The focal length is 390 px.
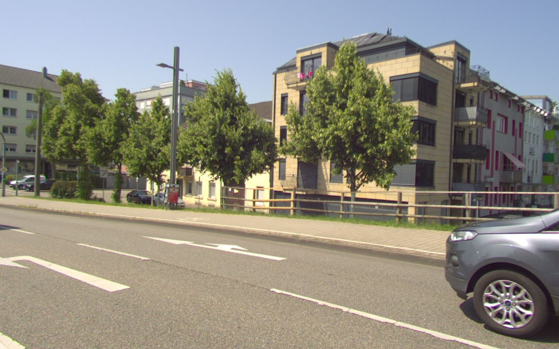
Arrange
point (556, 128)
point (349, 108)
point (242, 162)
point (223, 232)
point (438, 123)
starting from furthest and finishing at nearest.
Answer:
point (556, 128)
point (438, 123)
point (242, 162)
point (349, 108)
point (223, 232)

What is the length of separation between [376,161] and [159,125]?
1627 centimetres

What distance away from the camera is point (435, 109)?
25759mm

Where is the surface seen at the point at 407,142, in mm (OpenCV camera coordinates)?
(4514, -1090, 13552)

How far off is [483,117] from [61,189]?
121 feet

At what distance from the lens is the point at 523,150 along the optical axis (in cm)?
4124

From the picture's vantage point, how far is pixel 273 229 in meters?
11.1

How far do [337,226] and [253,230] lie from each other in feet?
8.17

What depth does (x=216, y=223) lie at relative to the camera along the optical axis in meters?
12.8

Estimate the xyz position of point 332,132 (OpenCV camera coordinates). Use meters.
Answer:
(1.85, -1.44, 13.57)

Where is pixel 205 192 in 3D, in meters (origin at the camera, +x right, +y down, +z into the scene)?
(-7.58, 1.80, 39.85)

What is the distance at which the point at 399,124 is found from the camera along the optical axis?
14767mm

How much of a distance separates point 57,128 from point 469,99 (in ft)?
117

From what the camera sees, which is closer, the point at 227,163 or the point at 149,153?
the point at 227,163

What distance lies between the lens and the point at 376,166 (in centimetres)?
1358

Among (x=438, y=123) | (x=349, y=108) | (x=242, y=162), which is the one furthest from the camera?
(x=438, y=123)

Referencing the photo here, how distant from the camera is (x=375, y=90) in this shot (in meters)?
15.4

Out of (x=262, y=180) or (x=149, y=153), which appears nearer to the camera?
(x=149, y=153)

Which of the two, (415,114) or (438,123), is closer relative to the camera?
(415,114)

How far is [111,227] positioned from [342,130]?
27.5ft

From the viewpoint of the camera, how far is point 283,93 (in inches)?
1274

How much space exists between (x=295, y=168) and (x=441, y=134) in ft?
36.5

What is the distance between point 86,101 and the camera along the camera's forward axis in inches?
1407
